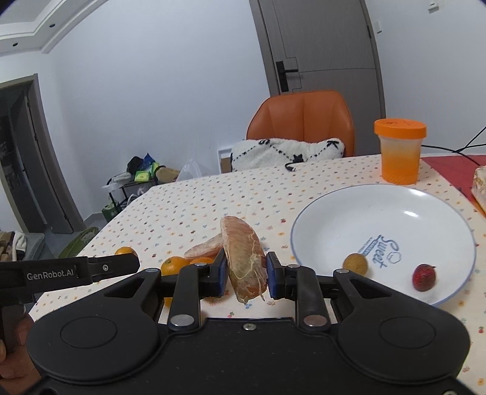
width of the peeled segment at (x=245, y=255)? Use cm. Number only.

2.2

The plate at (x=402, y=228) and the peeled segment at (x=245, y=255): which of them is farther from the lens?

plate

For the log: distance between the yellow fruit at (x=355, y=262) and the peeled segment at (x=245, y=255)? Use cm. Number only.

11.6

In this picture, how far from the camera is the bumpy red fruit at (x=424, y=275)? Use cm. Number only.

14.6

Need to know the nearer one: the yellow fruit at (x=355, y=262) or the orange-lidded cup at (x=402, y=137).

yellow fruit

